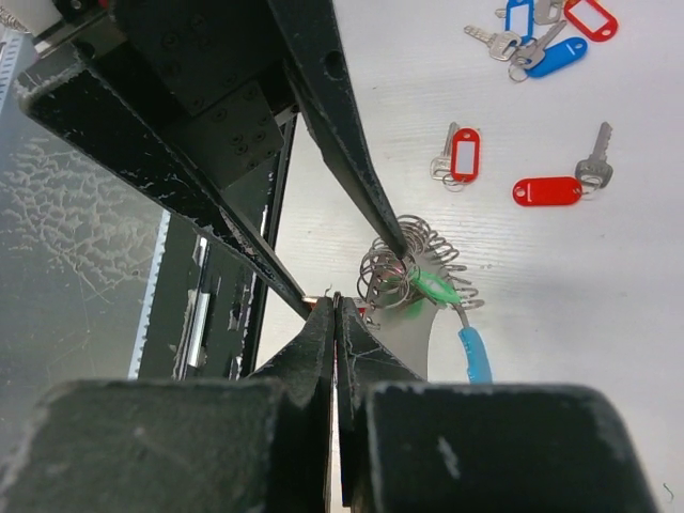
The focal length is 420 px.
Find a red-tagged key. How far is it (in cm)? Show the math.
Position in the image: (557, 191)
Edge pixels: (547, 178), (548, 206)
Size in the image = √((548 - 547)² + (206 - 178)²) = 28 px
Actual size ≈ 2.2 cm
Depth = focal length · actual size / size in the image = 420 · 2.2 / 28 = 33.0 cm
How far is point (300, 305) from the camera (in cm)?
16.9
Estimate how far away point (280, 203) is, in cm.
40.3
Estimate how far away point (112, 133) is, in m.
0.118
